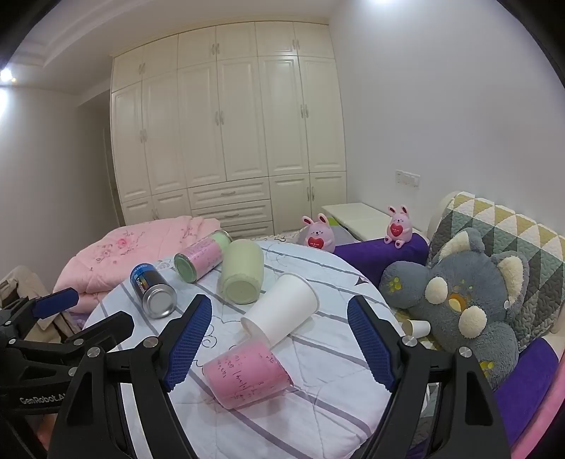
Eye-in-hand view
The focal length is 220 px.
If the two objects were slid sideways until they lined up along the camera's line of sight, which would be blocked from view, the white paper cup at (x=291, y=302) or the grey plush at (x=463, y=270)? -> The grey plush.
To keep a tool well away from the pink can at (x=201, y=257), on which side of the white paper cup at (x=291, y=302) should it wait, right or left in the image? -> Right.
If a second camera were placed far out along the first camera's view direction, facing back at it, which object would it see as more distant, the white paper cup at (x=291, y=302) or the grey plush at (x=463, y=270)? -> The white paper cup.
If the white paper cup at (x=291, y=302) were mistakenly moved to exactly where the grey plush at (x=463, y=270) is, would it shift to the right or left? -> Right.
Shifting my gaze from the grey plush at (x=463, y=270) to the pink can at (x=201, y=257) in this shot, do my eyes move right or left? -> Left.
